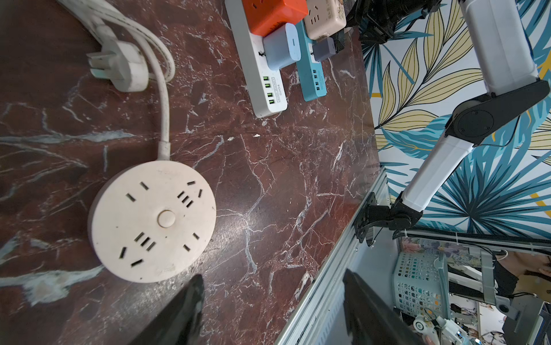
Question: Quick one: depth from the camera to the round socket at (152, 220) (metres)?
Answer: 0.166 m

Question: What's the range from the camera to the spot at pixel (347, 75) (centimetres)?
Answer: 60.1 cm

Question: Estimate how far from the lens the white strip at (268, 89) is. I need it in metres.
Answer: 0.283 m

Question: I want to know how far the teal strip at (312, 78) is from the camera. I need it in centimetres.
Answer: 38.2 cm

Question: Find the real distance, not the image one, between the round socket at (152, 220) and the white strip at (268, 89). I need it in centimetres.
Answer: 21.4 cm

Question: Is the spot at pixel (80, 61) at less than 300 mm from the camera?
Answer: yes

